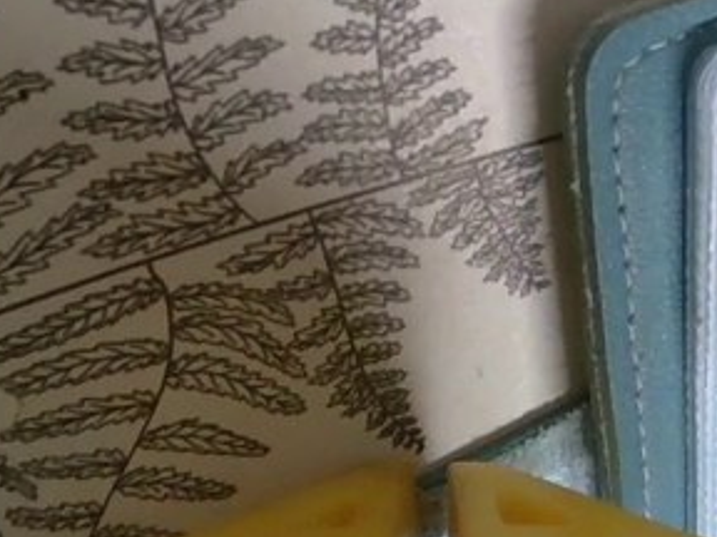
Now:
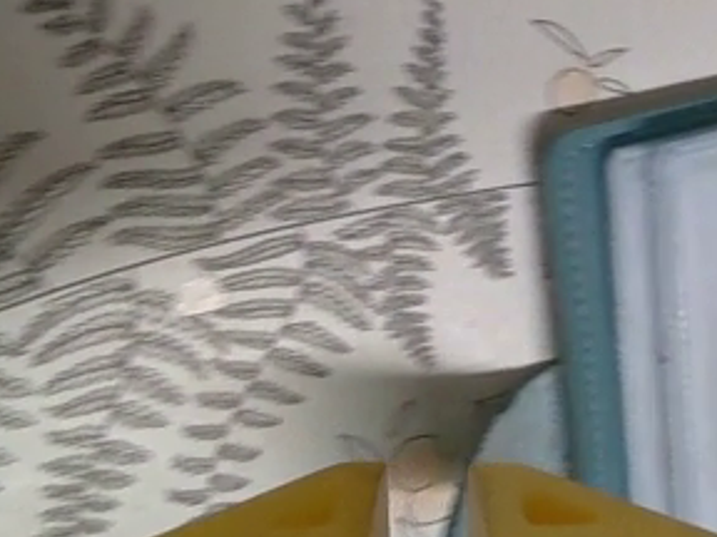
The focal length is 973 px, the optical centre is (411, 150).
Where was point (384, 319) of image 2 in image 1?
[325, 391]
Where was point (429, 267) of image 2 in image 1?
[399, 296]
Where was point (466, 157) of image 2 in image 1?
[463, 99]
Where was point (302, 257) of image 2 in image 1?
[162, 316]
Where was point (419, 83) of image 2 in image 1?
out of view
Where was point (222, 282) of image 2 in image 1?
[5, 384]
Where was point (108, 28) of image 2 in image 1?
out of view
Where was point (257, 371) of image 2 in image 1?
[101, 513]
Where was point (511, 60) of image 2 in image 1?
out of view
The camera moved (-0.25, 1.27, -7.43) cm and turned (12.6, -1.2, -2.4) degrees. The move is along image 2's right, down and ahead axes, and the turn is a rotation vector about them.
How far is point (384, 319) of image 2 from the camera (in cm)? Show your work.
Match in image 1: (325, 391)
Lens distortion: small
Without the rotation = (325, 391) rotated by (-12.6, 1.2, 2.4) degrees = (324, 631)
Parallax in y = 631 - 319 = 312 px
Pixels from centre = 631 - 150 = 481 px
Depth = (focal length * move down - pixels from centre * move ahead) / parallax = (973 * 1.27 - 481 * (-7.43)) / 312 = (1235.71 - (-3573.83)) / 312 = 4809.54 / 312 = 15.4 cm
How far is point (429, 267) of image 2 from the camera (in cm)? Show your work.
Match in image 1: (399, 296)
Lens distortion: small
Without the rotation = (399, 296) rotated by (-12.6, 1.2, 2.4) degrees = (408, 526)
Parallax in y = 526 - 267 = 259 px
Pixels from centre = 526 - 150 = 376 px
Depth = (focal length * move down - pixels from centre * move ahead) / parallax = (973 * 1.27 - 376 * (-7.43)) / 259 = (1235.71 - (-2793.68)) / 259 = 4029.39 / 259 = 15.6 cm
